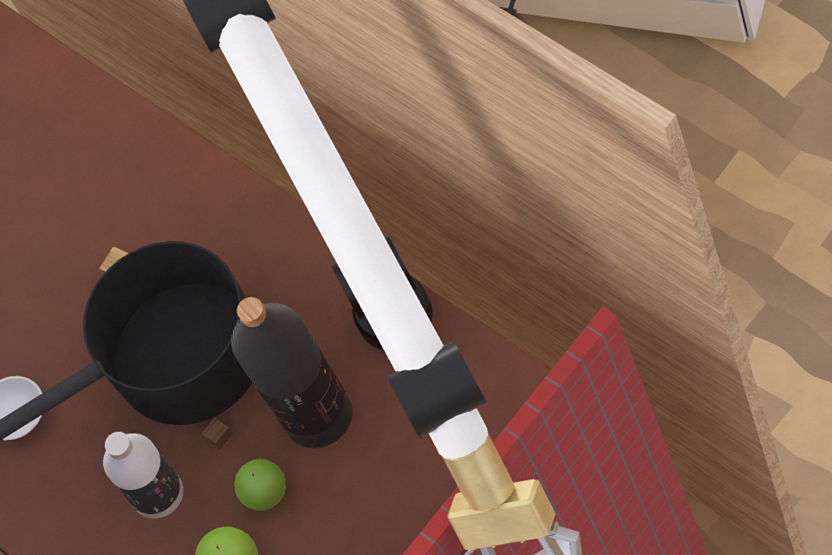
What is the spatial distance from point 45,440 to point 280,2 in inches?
24.33

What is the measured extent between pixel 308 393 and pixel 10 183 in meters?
0.616

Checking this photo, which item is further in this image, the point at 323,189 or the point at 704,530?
the point at 704,530

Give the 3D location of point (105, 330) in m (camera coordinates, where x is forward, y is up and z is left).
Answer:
(3.688, -0.066, 0.386)

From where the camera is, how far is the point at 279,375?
11.219ft

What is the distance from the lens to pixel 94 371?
3.593 metres

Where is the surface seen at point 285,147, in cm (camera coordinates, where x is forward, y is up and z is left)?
(309.9, 13.5, 13.6)

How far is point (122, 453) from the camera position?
137.19 inches

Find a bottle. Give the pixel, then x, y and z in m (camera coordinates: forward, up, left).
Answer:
(142, 474), at (3.516, -0.233, 0.324)

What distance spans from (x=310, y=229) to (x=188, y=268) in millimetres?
164

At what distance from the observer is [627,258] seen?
140.76 inches

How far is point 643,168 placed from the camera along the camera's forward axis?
324.5 centimetres

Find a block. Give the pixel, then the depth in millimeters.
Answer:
(217, 433), 3628 millimeters

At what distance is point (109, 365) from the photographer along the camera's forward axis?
3.688 metres

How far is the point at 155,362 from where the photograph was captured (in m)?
3.707

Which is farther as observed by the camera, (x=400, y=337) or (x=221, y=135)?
(x=221, y=135)

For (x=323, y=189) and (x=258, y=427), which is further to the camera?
(x=258, y=427)

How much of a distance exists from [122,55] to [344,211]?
1.522m

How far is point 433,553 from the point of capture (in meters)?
3.174
